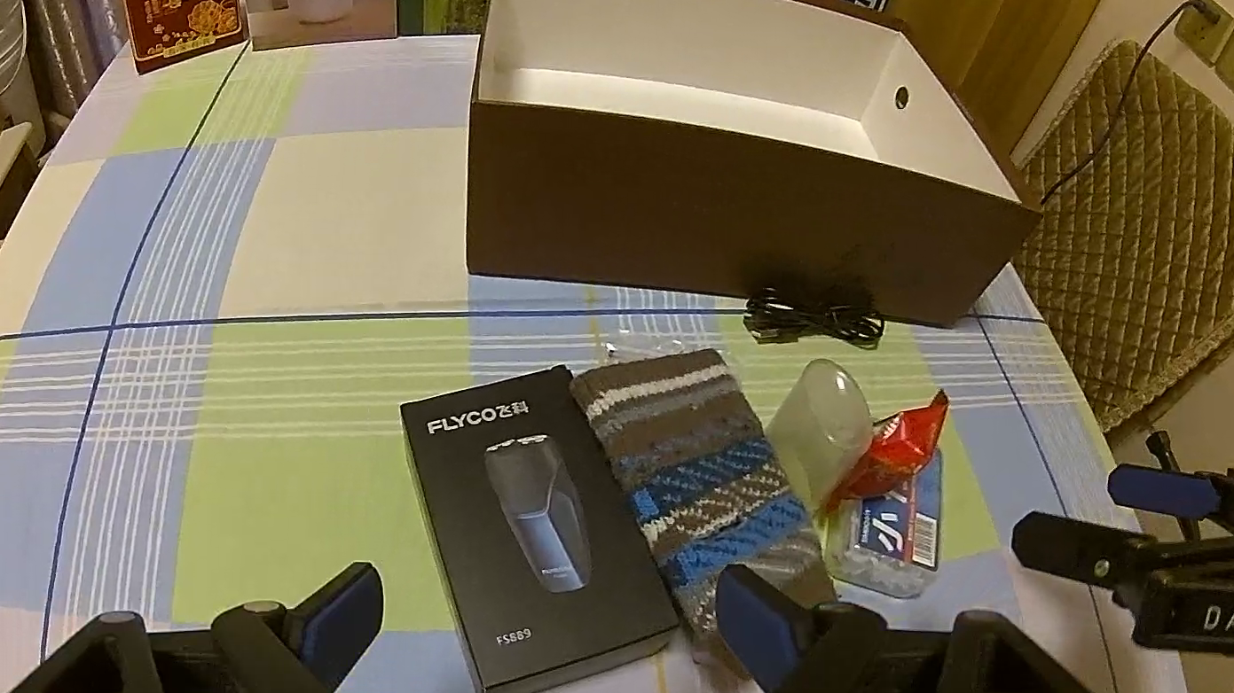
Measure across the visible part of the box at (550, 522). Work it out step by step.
True size ≈ 7.6 cm
Edge pixels: (440, 557), (624, 500)
Size in pixels = √((624 - 440)² + (557 - 500)²) = 193 px
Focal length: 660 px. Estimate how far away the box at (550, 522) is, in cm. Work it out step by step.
Depth = focal length · true size / size in pixels = 660 · 7.6 / 193 = 26.0 cm
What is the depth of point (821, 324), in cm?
38.5
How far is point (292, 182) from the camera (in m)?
0.405
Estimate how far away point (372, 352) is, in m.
0.345
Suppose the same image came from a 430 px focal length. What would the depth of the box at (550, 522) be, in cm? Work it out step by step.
Depth = focal length · true size / size in pixels = 430 · 7.6 / 193 = 16.9 cm
